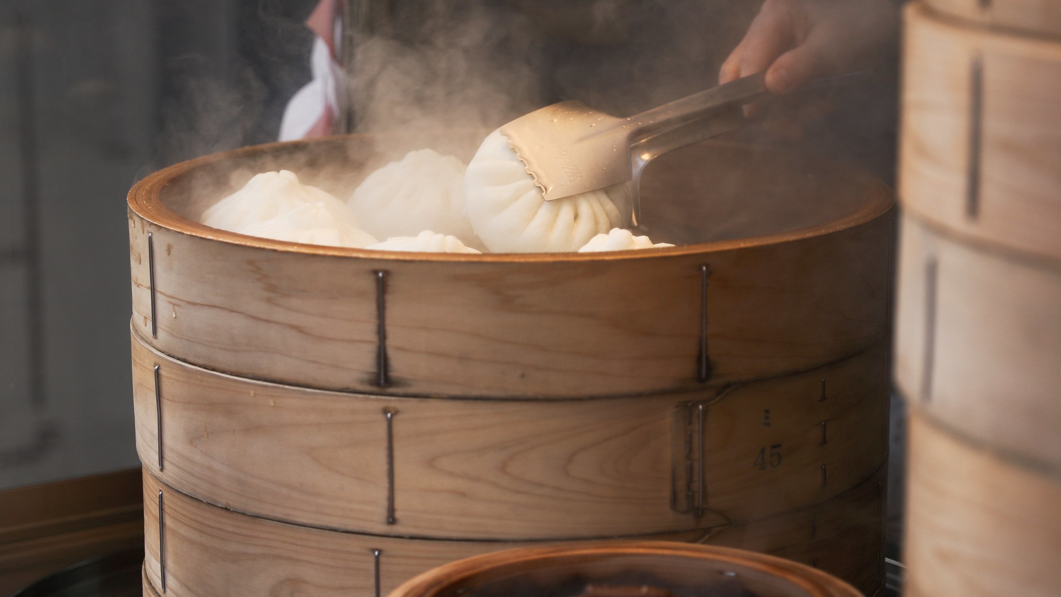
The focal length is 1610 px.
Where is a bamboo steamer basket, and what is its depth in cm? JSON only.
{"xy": [521, 306], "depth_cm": 87.5}
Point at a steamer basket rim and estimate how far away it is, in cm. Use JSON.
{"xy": [180, 224], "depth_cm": 94.9}
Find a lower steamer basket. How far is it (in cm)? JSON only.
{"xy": [510, 455], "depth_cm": 89.2}
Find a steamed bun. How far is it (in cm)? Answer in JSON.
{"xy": [286, 212], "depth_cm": 104.9}
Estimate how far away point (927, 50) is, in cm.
60.4
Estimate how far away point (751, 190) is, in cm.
120.3
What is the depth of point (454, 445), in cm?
89.1
